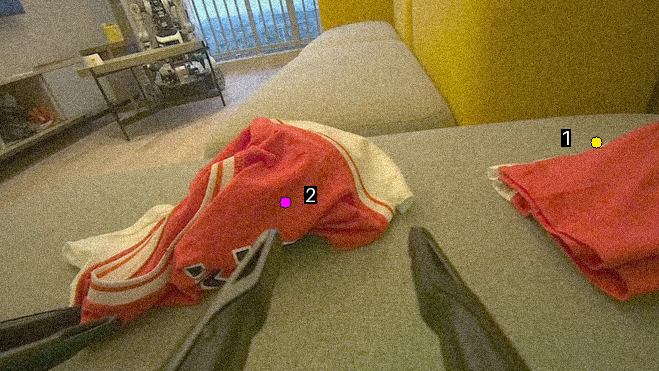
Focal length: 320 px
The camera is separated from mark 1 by 13 inches.
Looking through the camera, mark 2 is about 8 inches away.
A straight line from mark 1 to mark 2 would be 14 inches long.
